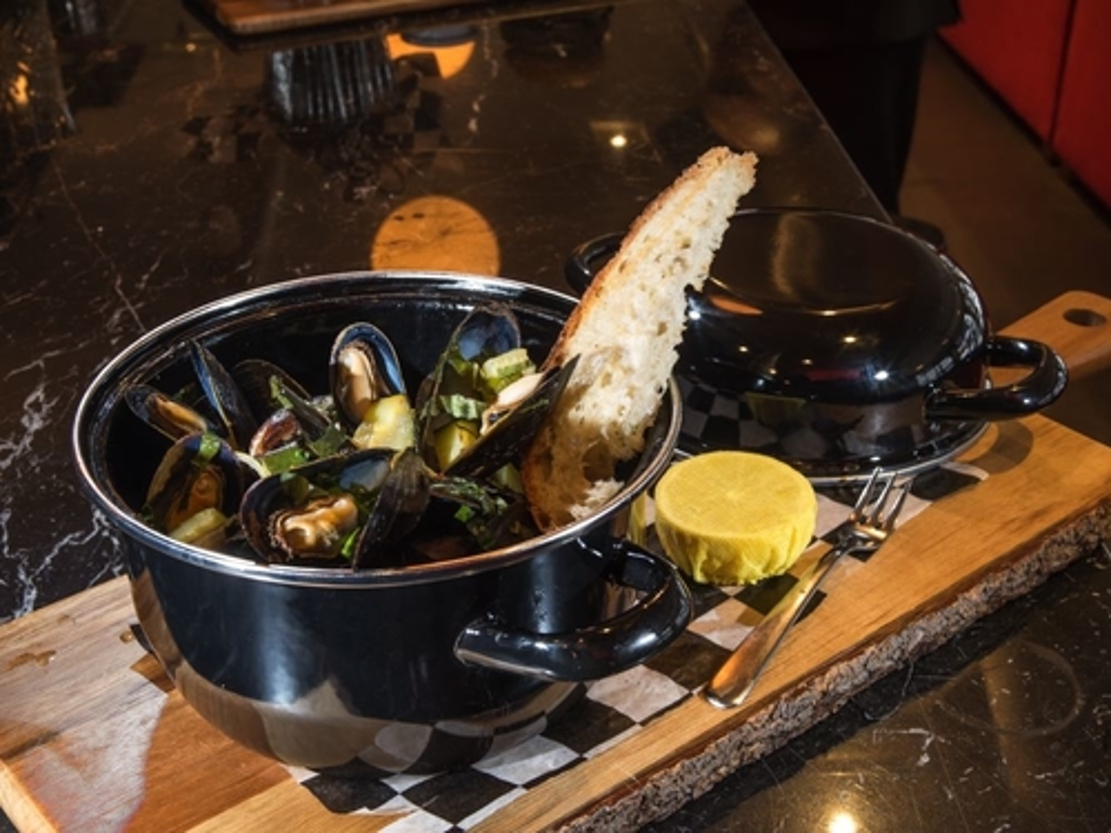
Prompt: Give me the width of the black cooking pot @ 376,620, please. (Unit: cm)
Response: 17.0 cm

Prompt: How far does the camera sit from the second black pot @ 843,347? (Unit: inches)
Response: 33.5 in

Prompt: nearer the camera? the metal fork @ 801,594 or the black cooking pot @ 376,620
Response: the black cooking pot

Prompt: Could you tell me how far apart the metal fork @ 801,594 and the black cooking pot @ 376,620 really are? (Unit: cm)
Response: 18.2 cm

